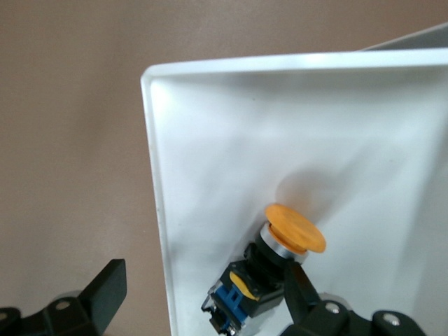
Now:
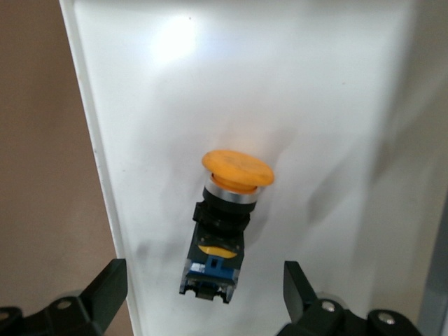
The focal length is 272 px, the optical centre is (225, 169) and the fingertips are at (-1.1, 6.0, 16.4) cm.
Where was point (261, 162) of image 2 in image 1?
[315, 229]
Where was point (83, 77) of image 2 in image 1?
[153, 148]
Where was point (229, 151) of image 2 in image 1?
[289, 209]
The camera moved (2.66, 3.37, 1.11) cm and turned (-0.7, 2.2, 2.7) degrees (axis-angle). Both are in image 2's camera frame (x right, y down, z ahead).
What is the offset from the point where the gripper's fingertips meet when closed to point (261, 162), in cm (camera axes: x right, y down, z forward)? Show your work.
Match in image 1: (315, 229)
Lens distortion: small
With the camera's turn undone = (315, 229) rotated by (0.7, -2.2, -2.7) degrees = (306, 221)
Shift in y = 221 - 162 = 59 px
Pixels from centre = 221 - 169 = 52 px
Depth = (focal length * move down - pixels from centre * move ahead) / shift = (272 * 3.37 - 52 * 1.11) / 59 = (916.64 - 57.72) / 59 = 858.92 / 59 = 14.6 cm
Right of the camera = (x - centre x) * depth / focal length = (261 - 225) * 14.6 / 272 = 1.9 cm
Down from the camera = (y - centre y) * depth / focal length = (162 - 169) * 14.6 / 272 = -0.4 cm
Offset = (right, down, depth) - fingertips = (1.9, -0.4, 14.6) - (-1.1, 6.0, 16.4) = (3.0, -6.4, -1.8) cm
If I closed now, would that point be between the fingertips? no
